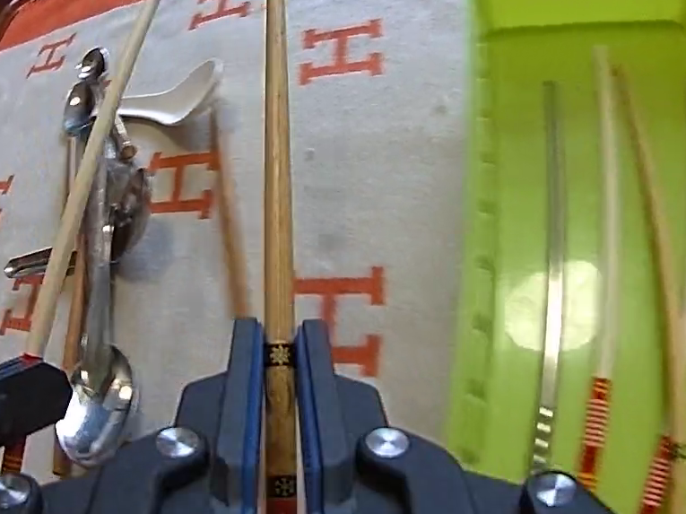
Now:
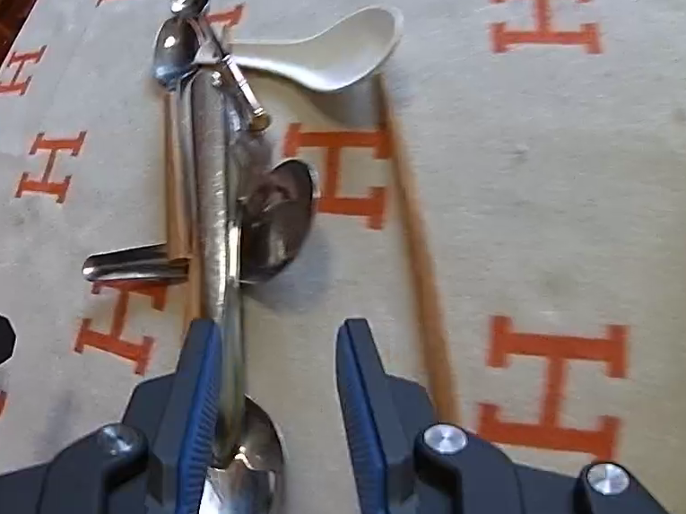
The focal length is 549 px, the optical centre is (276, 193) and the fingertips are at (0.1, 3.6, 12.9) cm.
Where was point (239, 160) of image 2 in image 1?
[112, 178]
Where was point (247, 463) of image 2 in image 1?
[118, 391]
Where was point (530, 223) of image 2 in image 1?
[314, 201]
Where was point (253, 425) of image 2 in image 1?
[117, 364]
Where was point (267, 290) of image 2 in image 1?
[128, 270]
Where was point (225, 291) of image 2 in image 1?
[100, 274]
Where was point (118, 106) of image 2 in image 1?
[38, 154]
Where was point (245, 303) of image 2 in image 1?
[114, 281]
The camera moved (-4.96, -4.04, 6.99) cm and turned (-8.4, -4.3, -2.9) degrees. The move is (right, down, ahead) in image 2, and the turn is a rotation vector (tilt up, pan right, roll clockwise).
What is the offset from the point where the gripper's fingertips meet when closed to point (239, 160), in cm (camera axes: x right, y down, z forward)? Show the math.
In image 1: (112, 178)
Lens distortion: too large to triangulate
Depth by eye ≈ 22.4 cm
Right of the camera = (x − centre x) × depth / focal length = (239 − 276) × 22.4 / 549 = -1.5 cm
Down from the camera = (y − centre y) × depth / focal length = (160 − 193) × 22.4 / 549 = -1.3 cm
Offset = (right, down, depth) − fingertips = (-1.5, -1.3, 22.4) − (0.1, 3.6, 12.9) = (-1.6, -4.9, 9.5) cm
Between the fingers? no
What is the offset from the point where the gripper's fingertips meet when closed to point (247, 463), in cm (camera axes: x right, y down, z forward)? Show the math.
In image 1: (118, 391)
Lens distortion: large, but it has little effect on this depth
With the camera's turn undone = (118, 391) rotated by (8.4, 4.3, 2.9) degrees = (160, 295)
Shift in y = 295 − 463 = -168 px
Pixels from centre = 295 − 193 = 102 px
Depth = (focal length × move down − pixels from centre × move ahead) / shift = (549 × (-4.04) − 102 × 6.99) / (-168) = (-2217.96 − 712.98) / (-168) = -2930.94 / (-168) = 17.4 cm
Right of the camera ≈ -1.0 cm
Down from the camera ≈ 9.4 cm
Offset = (right, down, depth) − fingertips = (-1.0, 9.4, 17.4) − (0.1, 3.6, 12.9) = (-1.1, 5.8, 4.5) cm
Between the fingers? no
